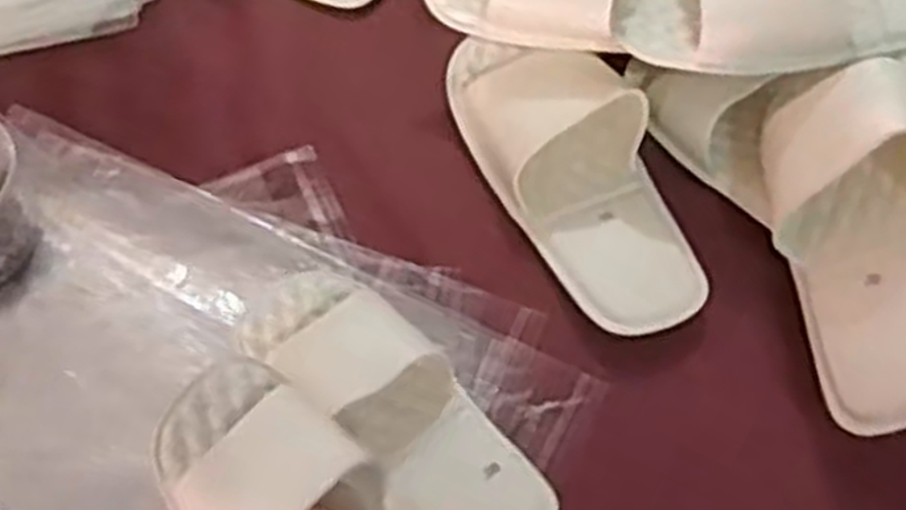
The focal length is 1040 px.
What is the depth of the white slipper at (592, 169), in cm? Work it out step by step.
Opposite edges: (473, 38), (641, 337)
Physical size parallel to the image plane: about 23.5 cm
Apparent size = sqrt((641 - 473)^2 + (337 - 38)^2) = 343 px
Distance from the camera = focal length * physical size / apparent size = 1040 * 23.5 / 343 = 71.3 cm
